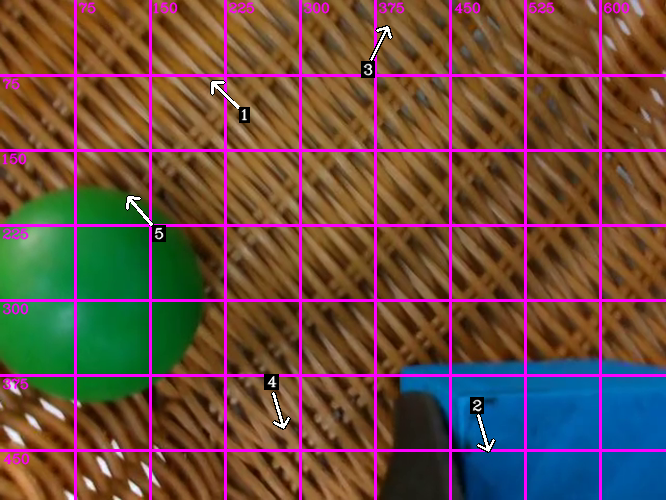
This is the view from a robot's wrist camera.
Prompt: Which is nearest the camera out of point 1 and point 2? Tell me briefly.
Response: Should be point 2.

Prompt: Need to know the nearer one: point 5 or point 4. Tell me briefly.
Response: Should be point 5.

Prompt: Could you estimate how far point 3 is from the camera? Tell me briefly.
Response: 159 mm or so.

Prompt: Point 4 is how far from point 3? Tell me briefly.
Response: Straight line: 103 mm.

